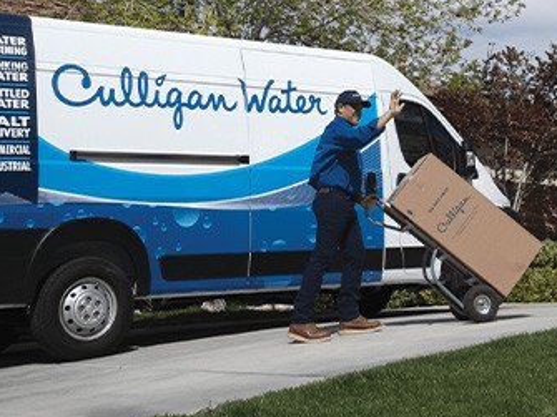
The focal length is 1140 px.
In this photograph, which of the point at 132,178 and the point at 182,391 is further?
the point at 132,178

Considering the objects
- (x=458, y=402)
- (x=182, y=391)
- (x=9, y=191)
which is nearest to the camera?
(x=458, y=402)

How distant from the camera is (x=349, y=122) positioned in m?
9.35

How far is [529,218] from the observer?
65.1 ft

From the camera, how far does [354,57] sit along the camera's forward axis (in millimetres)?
11173

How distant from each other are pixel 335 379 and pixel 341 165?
2901 mm

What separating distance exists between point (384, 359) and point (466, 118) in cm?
1158

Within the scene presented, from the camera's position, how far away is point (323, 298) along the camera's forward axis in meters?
15.4

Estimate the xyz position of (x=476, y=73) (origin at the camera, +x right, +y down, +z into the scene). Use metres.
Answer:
(3.37, -2.30, 19.15)

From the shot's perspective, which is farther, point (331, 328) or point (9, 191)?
point (331, 328)

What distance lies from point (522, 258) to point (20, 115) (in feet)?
14.9

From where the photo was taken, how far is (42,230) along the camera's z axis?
909 cm

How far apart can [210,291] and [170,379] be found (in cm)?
211

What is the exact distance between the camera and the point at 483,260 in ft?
33.4

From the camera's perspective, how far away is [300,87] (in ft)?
34.9

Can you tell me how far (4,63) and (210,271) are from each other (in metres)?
2.50

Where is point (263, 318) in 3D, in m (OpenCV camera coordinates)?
(-0.18, 1.32, 13.81)

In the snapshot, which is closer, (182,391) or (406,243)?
(182,391)

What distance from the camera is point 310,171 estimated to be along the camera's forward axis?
10377 mm

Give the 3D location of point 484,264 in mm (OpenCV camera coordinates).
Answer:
(1858, 510, 10171)

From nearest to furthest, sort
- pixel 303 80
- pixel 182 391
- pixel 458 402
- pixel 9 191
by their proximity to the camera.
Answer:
pixel 458 402 → pixel 182 391 → pixel 9 191 → pixel 303 80

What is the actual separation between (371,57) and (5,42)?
386cm

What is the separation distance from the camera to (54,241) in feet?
30.1
